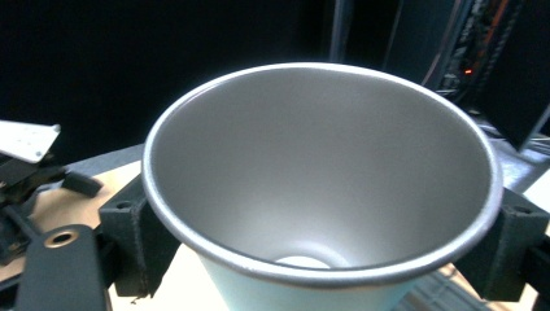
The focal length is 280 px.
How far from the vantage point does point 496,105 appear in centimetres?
155.0

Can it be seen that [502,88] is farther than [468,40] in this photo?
No

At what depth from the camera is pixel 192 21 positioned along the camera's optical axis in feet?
3.446

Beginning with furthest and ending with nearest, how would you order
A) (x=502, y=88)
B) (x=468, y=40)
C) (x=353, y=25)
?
1. (x=468, y=40)
2. (x=502, y=88)
3. (x=353, y=25)

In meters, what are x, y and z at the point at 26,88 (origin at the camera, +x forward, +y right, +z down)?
(0.861, -0.763, -0.205)

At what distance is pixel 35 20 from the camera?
0.805 metres

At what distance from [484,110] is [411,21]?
0.859 meters

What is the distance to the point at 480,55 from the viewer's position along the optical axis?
1.614 meters

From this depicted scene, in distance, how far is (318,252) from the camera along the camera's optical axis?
0.154 metres

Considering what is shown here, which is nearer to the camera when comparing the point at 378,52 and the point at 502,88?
the point at 378,52

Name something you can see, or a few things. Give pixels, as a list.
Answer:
- cup (321, 188)

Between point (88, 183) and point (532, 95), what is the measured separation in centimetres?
172.0

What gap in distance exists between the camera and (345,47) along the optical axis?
1400 mm

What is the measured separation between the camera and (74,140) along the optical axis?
100.5 centimetres

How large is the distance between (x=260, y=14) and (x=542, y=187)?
144.9 centimetres

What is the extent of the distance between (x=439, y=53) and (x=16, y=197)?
1.414 meters

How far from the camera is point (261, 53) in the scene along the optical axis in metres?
1.272

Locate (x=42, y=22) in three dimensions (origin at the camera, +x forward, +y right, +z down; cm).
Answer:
(81.5, -67.6, -38.6)
